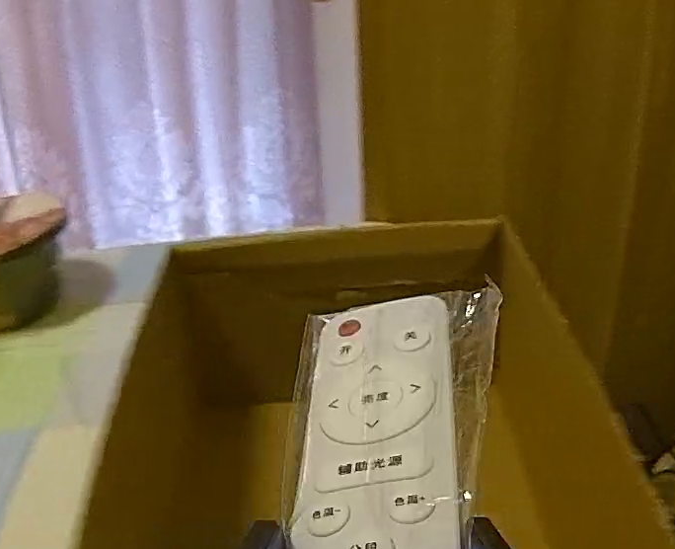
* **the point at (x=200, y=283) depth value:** 46.5 cm
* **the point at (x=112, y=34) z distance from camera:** 146.8 cm
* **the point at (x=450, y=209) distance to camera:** 77.4 cm
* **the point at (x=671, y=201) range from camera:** 79.2 cm
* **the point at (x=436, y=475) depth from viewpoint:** 14.3 cm
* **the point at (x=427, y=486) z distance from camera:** 14.2 cm
